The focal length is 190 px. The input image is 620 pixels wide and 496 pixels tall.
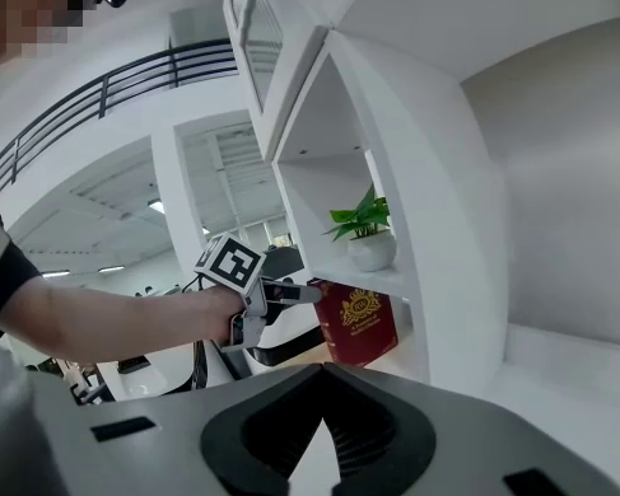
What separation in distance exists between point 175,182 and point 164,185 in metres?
0.085

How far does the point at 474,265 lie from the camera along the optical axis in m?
0.169

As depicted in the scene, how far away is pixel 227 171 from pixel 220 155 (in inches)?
18.54

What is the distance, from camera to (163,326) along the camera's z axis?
202 millimetres

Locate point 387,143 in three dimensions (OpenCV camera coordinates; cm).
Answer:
(5.8, -8.2, 13.3)

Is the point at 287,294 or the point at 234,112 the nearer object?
the point at 287,294

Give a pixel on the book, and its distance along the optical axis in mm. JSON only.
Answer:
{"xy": [357, 322], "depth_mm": 371}

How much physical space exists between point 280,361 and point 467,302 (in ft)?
2.735

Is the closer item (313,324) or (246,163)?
(313,324)

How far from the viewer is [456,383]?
6.32 inches

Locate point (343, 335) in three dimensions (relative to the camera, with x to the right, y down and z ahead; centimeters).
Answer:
(6.6, 17.7, 36.1)

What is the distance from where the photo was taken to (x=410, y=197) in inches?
5.42

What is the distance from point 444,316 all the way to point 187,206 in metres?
1.667

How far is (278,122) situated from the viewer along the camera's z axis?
0.908 ft

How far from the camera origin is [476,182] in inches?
7.08

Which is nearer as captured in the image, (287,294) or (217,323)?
(217,323)

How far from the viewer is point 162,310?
206mm

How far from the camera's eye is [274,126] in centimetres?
28.7
